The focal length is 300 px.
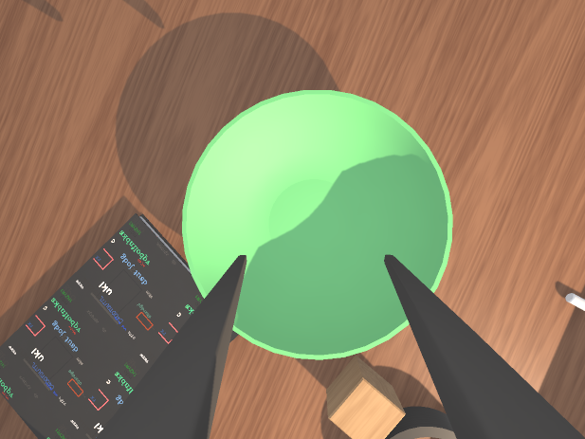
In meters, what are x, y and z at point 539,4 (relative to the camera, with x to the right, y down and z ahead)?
(0.195, -0.170, 0.234)

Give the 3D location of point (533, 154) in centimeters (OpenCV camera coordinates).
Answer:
(18.9, -5.1, 23.2)

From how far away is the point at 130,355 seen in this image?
0.243 m

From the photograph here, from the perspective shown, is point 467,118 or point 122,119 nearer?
point 467,118

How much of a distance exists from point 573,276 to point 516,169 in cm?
9.3

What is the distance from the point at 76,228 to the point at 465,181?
0.330 m

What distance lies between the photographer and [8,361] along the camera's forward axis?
0.823 feet

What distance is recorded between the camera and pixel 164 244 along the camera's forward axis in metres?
0.249

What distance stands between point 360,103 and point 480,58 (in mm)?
124

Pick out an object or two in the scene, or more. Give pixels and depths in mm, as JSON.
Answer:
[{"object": "bowl", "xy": [317, 221], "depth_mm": 240}, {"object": "book", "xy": [96, 337], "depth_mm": 245}, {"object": "block", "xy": [363, 404], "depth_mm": 201}]

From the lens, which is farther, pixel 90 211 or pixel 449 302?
pixel 90 211

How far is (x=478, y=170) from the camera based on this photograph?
235 millimetres

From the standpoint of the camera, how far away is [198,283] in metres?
0.200

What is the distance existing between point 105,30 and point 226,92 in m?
0.122

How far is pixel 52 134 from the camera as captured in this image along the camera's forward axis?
263mm

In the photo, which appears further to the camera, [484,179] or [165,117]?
[165,117]

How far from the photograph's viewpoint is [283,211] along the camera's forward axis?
0.242m

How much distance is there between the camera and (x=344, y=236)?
0.780ft
